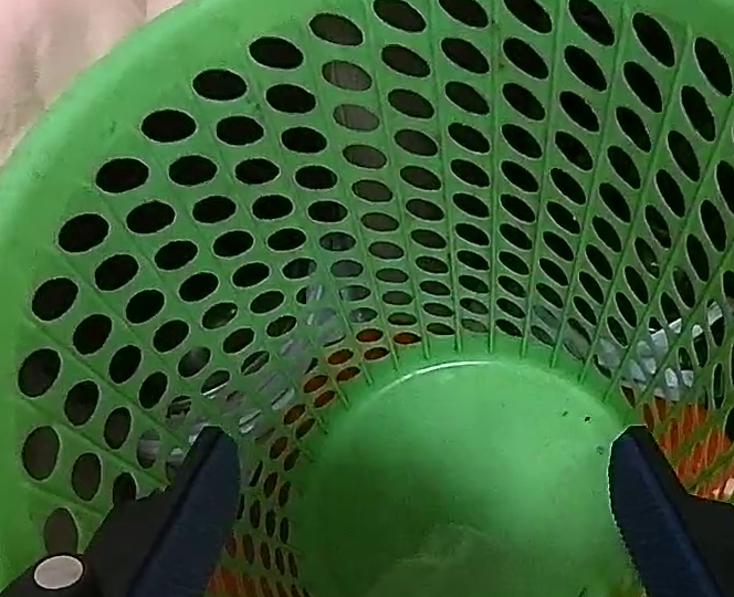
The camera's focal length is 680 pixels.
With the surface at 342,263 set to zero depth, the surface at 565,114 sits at -6 centimeters.
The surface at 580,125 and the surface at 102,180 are 18 centimeters apart.
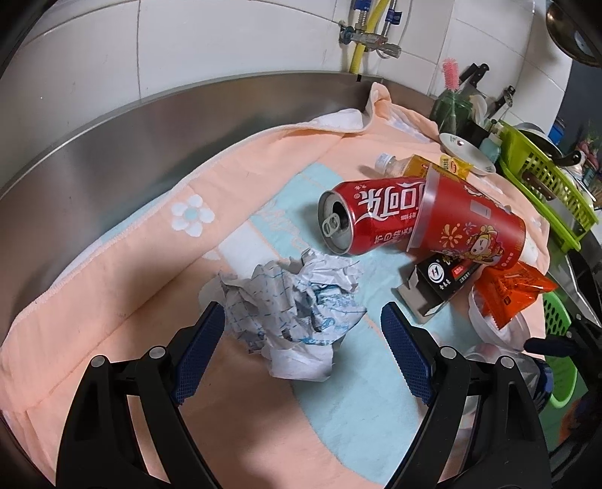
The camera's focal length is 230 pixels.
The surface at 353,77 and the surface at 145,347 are 56 centimeters apart.
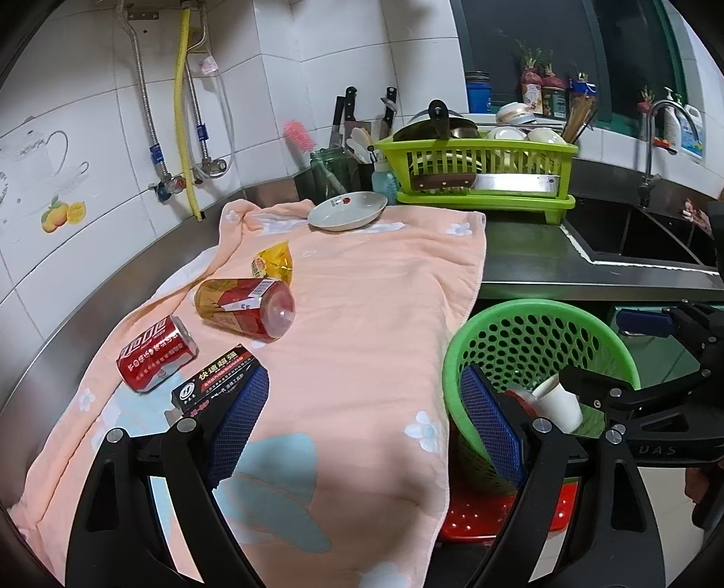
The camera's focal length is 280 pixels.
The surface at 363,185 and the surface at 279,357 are 57 centimeters apart.
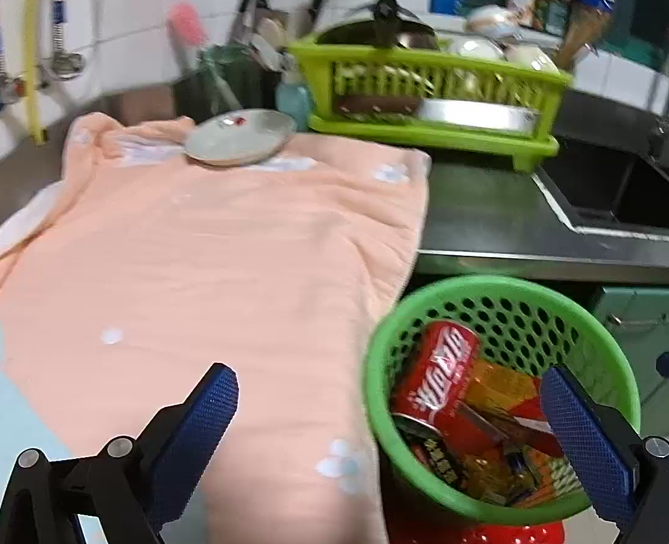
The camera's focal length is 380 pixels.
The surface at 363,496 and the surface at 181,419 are 18 centimeters apart.
